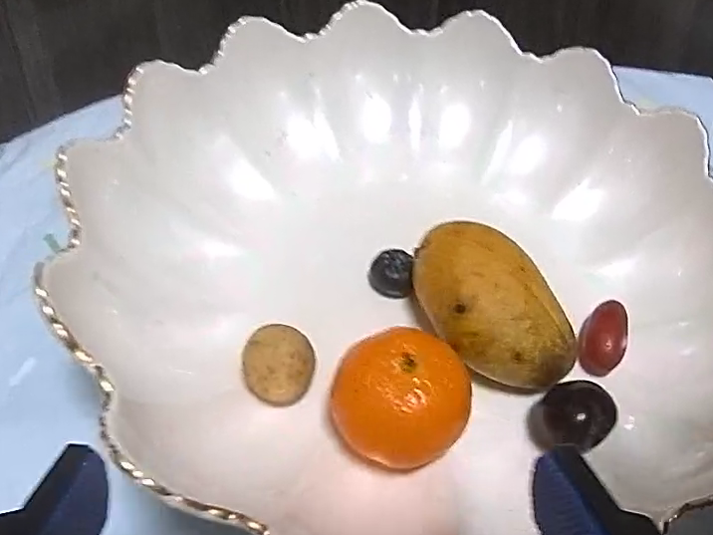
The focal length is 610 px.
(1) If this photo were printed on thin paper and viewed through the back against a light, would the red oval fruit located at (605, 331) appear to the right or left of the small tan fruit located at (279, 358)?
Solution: left
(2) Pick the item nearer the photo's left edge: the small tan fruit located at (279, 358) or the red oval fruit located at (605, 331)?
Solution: the small tan fruit
